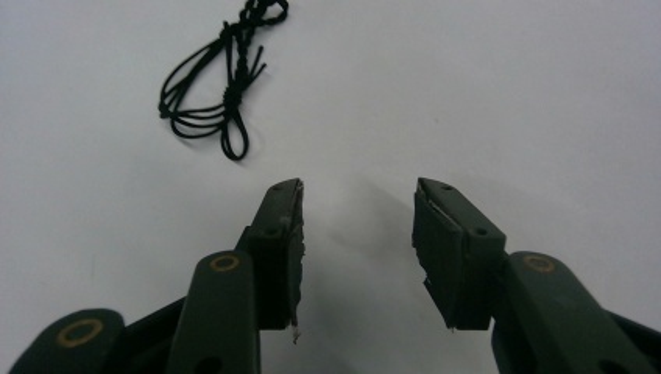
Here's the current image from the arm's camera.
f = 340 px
Q1. From where this photo was taken, how far away is point column 52, row 278? In inches, please. Reply in plain English.
A1. The camera is 5.3 in from point column 52, row 278.

Q2. Distance of point column 49, row 232 from the lens? In inches, please. Reply in plain English.
A2. Estimated at 5.4 in.

Q3. How far off is point column 340, row 242 from whoever took this picture? In inches, please. Reply in plain English.
A3. 5.0 in, roughly.

Q4. Are the camera and point column 81, row 198 separated by more than 2 in?
A4. Yes

Q5. Estimate the distance between the camera and point column 629, row 259. In inches, please. Reply in plain English.
A5. Around 4.7 in.

Q6. Roughly how far is point column 629, row 259 from point column 52, row 278 in the actual scene? In inches, please. Reply in plain English.
A6. approx 8.6 in

